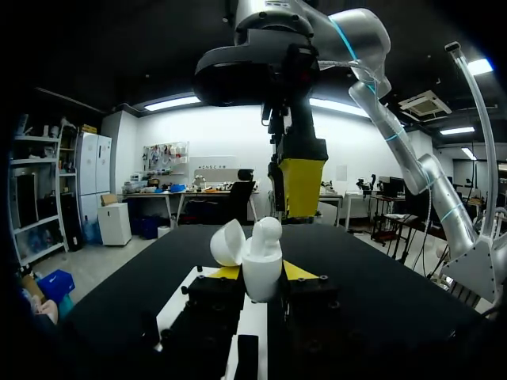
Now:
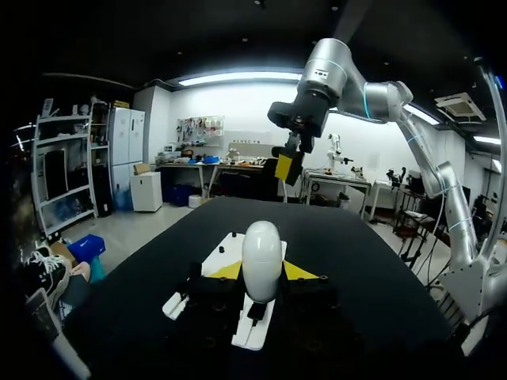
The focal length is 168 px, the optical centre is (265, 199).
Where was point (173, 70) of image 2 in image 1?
[140, 94]
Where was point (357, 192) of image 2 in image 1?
[329, 206]
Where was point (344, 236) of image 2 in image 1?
[332, 252]
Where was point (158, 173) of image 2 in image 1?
[125, 204]
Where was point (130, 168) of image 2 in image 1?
[97, 198]
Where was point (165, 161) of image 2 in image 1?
[132, 192]
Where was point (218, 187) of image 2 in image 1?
[186, 216]
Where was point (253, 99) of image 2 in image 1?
[217, 123]
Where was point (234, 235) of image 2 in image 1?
[200, 268]
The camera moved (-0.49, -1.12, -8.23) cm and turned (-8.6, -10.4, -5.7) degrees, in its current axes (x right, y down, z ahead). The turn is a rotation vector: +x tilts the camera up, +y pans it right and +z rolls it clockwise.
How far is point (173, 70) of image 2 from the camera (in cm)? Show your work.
In image 1: (140, 94)
Lens distortion: too large to triangulate
Depth ≈ 233.0 cm
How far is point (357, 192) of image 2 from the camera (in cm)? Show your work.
In image 1: (329, 206)
Lens distortion: too large to triangulate
Depth ≈ 290.8 cm
